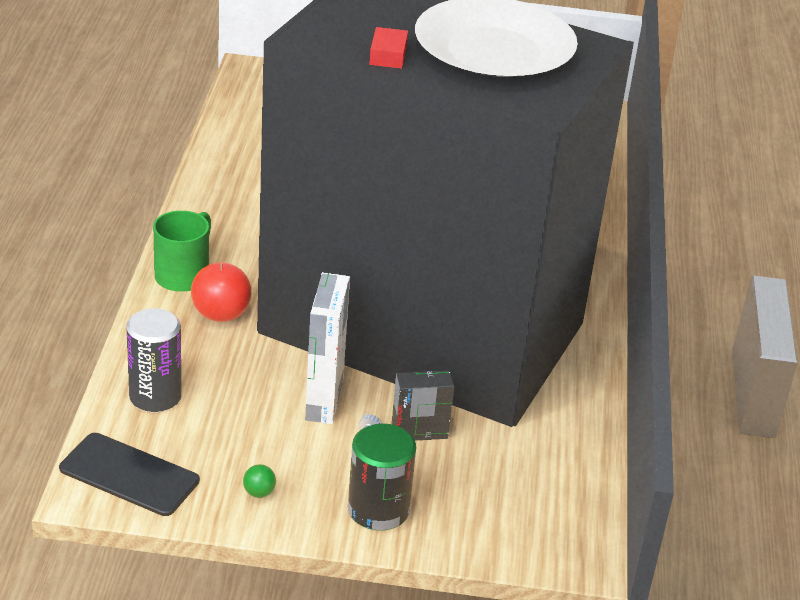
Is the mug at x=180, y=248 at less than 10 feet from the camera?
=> Yes
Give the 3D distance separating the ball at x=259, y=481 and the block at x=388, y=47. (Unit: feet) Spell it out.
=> Two feet
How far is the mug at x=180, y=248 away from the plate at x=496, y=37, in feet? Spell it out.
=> Two feet
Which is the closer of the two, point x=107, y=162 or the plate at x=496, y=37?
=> The plate at x=496, y=37
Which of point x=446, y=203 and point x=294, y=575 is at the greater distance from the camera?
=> Point x=294, y=575
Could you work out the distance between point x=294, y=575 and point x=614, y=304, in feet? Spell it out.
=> Three feet
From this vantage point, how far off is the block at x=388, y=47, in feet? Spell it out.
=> Six feet
